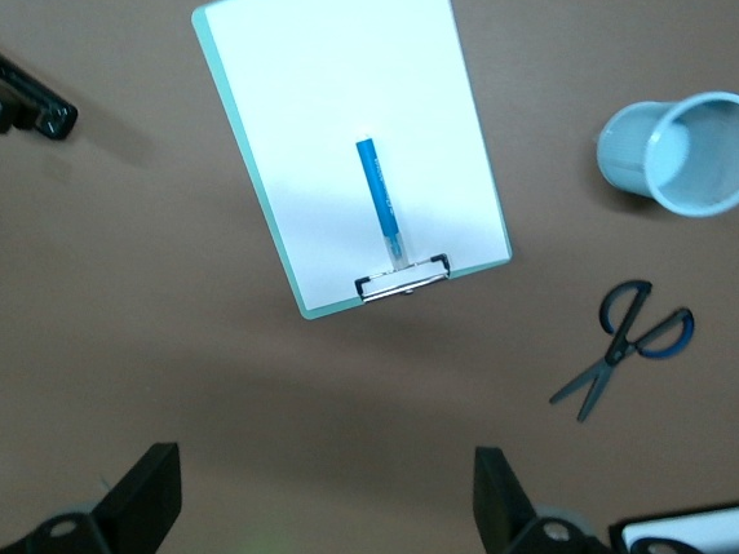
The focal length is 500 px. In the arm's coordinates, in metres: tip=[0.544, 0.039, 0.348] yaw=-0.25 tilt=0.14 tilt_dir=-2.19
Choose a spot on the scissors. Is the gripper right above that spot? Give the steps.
Scissors: pixel (622, 346)
Going straight down, the gripper lands at: (367, 252)
Error right in the picture ≈ 0.259 m
Error up in the picture ≈ -0.097 m
Picture right, in the arm's axes = (cos(yaw), sin(yaw)) = (cos(-0.25), sin(-0.25)) = (0.969, -0.247)
Picture up, in the arm's axes = (-sin(yaw), cos(yaw)) = (0.247, 0.969)
Move = error right × picture right + error up × picture up = 0.259 × (0.969, -0.247) + (-0.097) × (0.247, 0.969) = (0.227, -0.158) m
Target = tip + move = (0.544, 0.039) + (0.227, -0.158) = (0.771, -0.119) m
Length of the move = √(0.227² + (-0.158)²) = 0.277 m
Lined up (within 0.02 m)? 0.277 ≥ 0.02, so no
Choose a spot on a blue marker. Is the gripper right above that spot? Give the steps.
Blue marker: pixel (366, 146)
Going straight down, the gripper lands at: (367, 252)
Error right in the picture ≈ -0.001 m
Error up in the picture ≈ 0.102 m
Picture right, in the arm's axes = (cos(yaw), sin(yaw)) = (cos(-0.25), sin(-0.25)) = (0.969, -0.247)
Picture up, in the arm's axes = (-sin(yaw), cos(yaw)) = (0.247, 0.969)
Move = error right × picture right + error up × picture up = -0.001 × (0.969, -0.247) + 0.102 × (0.247, 0.969) = (0.024, 0.099) m
Target = tip + move = (0.544, 0.039) + (0.024, 0.099) = (0.568, 0.138) m
Length of the move = √(0.024² + 0.099²) = 0.102 m
Lined up (within 0.02 m)? 0.102 ≥ 0.02, so no
